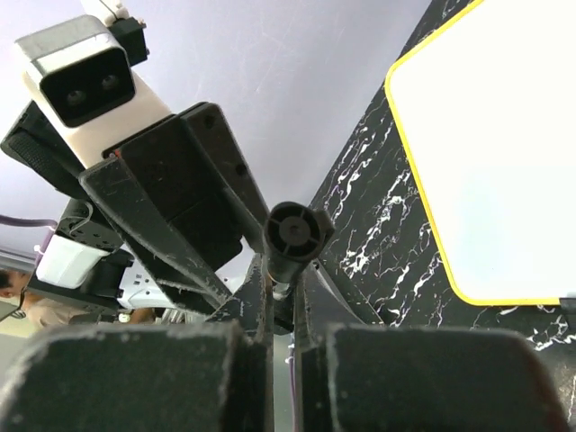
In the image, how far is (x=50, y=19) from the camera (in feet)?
1.85

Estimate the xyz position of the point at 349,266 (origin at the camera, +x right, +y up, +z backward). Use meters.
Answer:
(0.100, -0.081, -0.606)

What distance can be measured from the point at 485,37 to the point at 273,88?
1.538ft

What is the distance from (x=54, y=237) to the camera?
0.35 metres

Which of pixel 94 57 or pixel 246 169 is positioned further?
pixel 246 169

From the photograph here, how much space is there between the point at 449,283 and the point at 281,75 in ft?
1.66

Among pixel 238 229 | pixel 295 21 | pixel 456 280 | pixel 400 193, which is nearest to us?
pixel 238 229

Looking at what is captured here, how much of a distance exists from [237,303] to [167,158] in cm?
13.5

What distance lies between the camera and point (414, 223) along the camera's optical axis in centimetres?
51.7

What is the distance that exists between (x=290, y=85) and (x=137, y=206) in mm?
602

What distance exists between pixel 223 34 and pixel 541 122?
0.56m

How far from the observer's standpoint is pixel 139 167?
0.19m

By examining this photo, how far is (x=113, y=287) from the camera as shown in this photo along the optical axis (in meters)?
0.50

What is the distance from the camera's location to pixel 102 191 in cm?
17.4

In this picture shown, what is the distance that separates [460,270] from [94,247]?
14.96 inches

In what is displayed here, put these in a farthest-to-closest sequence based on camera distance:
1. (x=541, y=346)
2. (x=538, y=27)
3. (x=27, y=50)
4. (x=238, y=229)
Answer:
1. (x=541, y=346)
2. (x=538, y=27)
3. (x=238, y=229)
4. (x=27, y=50)

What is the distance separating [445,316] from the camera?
42.1 centimetres

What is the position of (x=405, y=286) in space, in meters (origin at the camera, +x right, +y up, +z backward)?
(0.158, -0.093, -0.489)

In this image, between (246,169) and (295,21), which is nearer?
(246,169)

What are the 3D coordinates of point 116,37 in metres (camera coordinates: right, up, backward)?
(-0.083, 0.087, -0.165)

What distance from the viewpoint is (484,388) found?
0.105 feet

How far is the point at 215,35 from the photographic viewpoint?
0.65 meters
